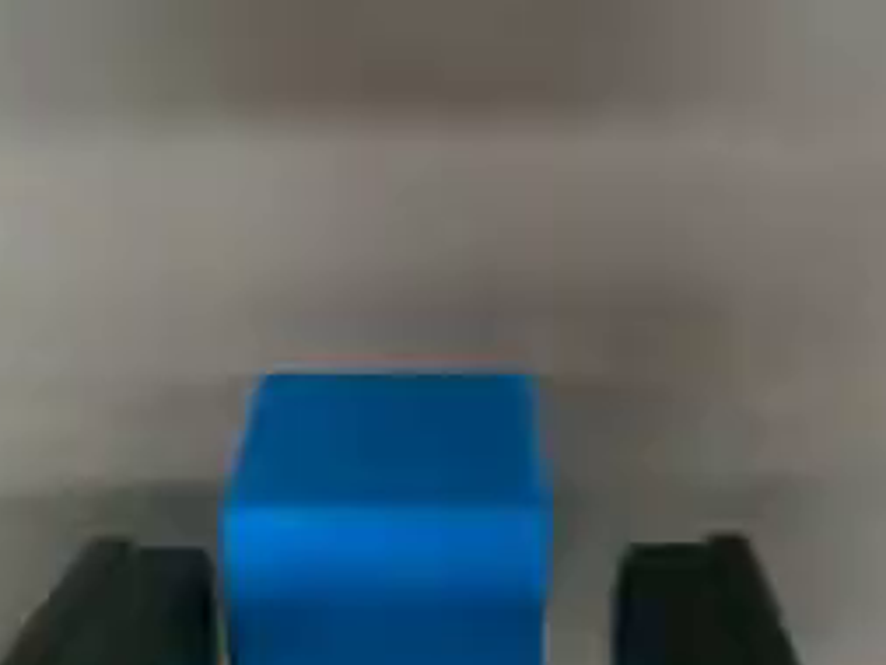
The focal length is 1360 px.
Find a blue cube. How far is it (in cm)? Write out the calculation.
Pixel: (383, 568)
Opposite edges: (222, 577), (551, 577)
Size in the image = 551 - 222 = 329 px
True size ~ 3.4 cm
Depth = focal length * true size / size in the image = 1360 * 3.4 / 329 = 14.1 cm
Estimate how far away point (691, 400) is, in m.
0.176
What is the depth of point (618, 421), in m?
0.176
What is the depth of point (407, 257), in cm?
16.8
